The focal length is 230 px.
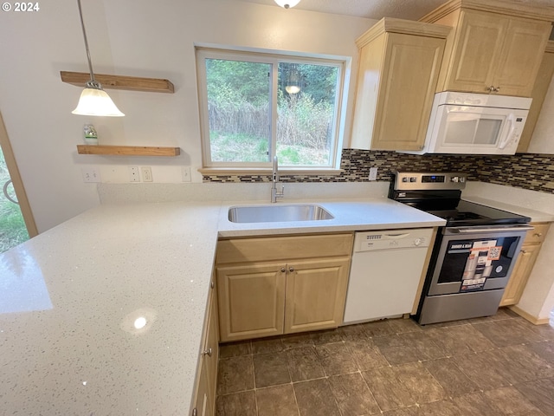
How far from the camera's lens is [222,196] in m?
1.87

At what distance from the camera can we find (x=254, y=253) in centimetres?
141

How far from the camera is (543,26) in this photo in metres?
1.51

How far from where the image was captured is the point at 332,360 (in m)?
1.55

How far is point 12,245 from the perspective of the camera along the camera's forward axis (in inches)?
68.4

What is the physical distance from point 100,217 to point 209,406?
1235 millimetres

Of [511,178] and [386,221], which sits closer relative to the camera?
[386,221]

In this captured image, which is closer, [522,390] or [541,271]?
[522,390]

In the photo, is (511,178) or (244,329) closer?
(244,329)

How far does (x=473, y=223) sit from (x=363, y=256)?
80 cm

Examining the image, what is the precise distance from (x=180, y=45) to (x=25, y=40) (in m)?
0.88

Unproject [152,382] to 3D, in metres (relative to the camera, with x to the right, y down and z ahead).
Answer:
(-0.26, 0.37, 0.50)

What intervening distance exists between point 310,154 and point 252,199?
0.65 m

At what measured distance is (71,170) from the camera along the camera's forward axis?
1.64 m

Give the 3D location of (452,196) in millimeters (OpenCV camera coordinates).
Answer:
(1615, -108, 2154)

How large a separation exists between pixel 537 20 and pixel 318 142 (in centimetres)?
155

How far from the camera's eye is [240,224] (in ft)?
4.62

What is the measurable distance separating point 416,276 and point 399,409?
818 millimetres

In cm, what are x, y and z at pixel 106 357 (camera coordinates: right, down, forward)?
(-40, 35, 55)

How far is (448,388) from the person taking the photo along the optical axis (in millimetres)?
1395
